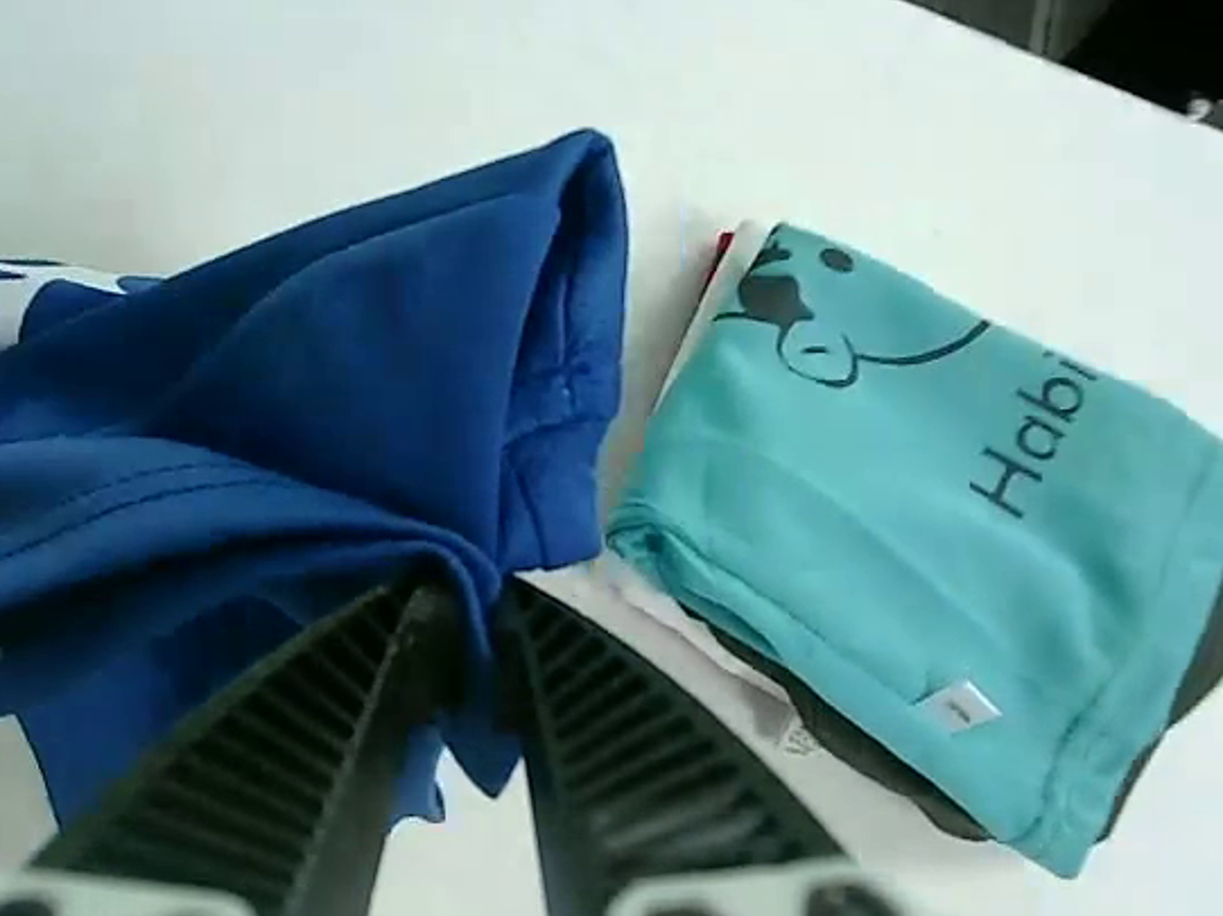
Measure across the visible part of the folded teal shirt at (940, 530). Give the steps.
True span ≈ 14.1 cm
Edge pixels: (833, 752), (1034, 339)
Span in the image = sqrt((1034 - 833)^2 + (752 - 339)^2) = 459 px
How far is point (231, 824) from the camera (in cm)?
8.8
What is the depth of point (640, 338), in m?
0.366
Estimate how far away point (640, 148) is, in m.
0.386
